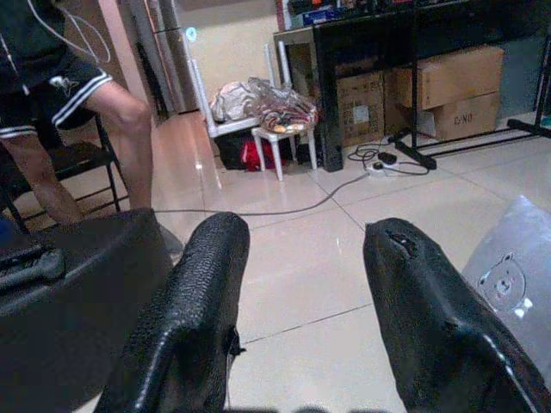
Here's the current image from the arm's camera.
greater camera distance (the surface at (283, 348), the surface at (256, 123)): The surface at (256, 123)
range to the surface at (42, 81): 39.4 inches
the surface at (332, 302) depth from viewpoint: 39.0 inches
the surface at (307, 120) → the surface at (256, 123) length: 15.3 inches
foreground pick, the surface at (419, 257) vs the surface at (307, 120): The surface at (419, 257)
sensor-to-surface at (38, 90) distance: 40.1 inches
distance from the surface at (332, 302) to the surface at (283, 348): 7.7 inches
